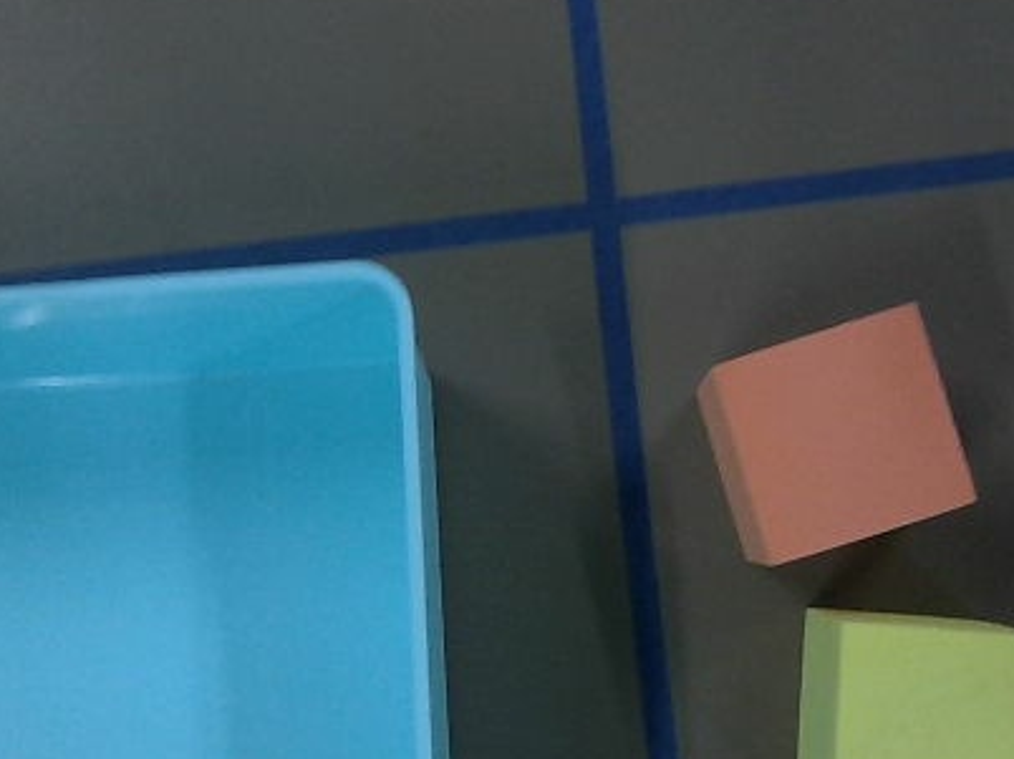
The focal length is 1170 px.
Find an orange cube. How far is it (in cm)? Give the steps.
Position in the image: (833, 432)
Edge pixels: (803, 339), (864, 536)
Size in pixels = √((864 - 803)² + (536 - 339)²) = 206 px
True size ≈ 6.0 cm
Depth = focal length × true size / size in pixels = 1170 × 6.0 / 206 = 34.1 cm
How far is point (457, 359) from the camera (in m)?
0.41
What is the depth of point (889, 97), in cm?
40.6
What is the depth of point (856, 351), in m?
0.34
